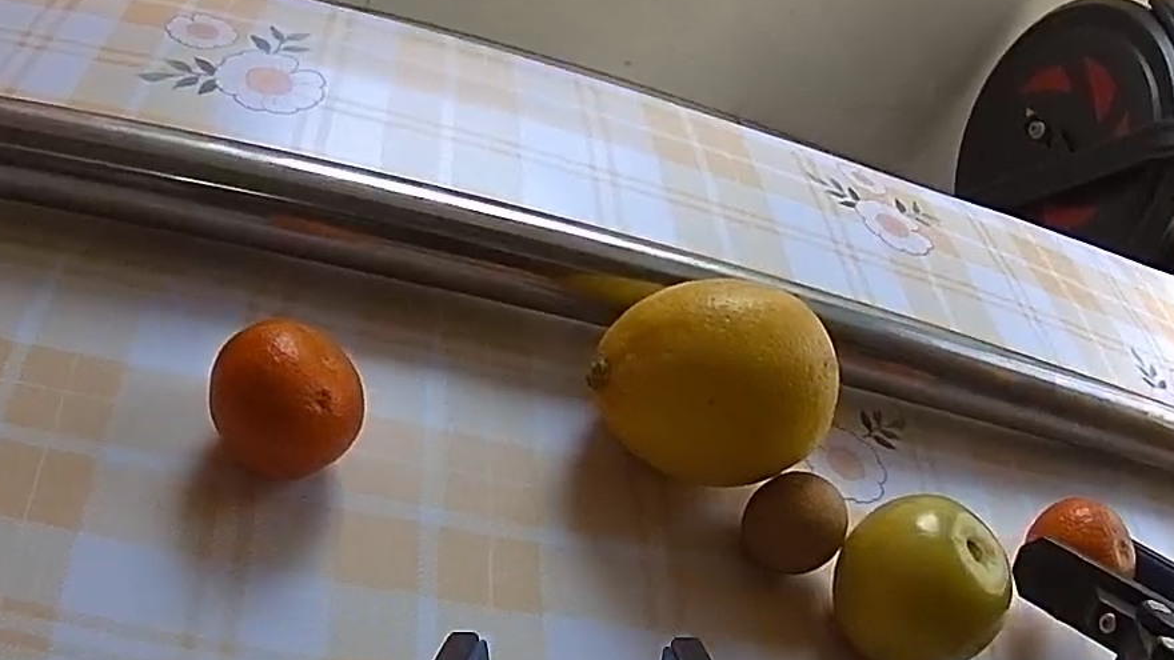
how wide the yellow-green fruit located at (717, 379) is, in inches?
Approx. 2.5 inches
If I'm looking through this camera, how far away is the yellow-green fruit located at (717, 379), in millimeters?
Approx. 239 millimeters
